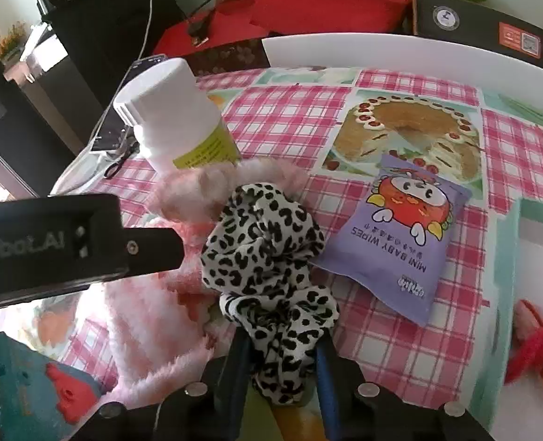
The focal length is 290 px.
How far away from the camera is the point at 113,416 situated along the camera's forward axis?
56 millimetres

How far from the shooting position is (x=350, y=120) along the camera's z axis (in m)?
0.223

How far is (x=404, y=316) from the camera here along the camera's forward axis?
114 millimetres

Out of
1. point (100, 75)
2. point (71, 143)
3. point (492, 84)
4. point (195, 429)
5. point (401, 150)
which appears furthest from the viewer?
point (71, 143)

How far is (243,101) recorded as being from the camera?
0.954 feet

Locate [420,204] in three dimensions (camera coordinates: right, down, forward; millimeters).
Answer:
(77, -10, 135)

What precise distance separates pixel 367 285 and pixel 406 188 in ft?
0.201

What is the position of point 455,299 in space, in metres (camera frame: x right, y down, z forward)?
(0.091, 0.036, 0.117)

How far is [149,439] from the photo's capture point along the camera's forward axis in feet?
0.184

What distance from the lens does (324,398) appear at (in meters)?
0.075

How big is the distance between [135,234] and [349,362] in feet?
0.296

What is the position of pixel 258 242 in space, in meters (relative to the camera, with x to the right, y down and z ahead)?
(-0.006, 0.009, 0.123)

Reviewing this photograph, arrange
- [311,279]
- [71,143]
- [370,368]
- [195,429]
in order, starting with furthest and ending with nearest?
[71,143]
[311,279]
[370,368]
[195,429]

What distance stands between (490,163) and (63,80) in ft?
2.783

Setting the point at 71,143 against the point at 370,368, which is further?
the point at 71,143

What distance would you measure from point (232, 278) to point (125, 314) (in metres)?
0.066

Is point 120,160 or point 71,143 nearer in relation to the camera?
point 120,160

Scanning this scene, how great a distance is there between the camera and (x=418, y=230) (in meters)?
0.127

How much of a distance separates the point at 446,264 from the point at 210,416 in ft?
0.433

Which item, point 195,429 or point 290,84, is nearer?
point 195,429

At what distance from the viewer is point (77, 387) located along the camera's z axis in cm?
11.5

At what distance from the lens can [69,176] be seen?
1.097ft

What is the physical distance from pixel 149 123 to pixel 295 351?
13.9 centimetres
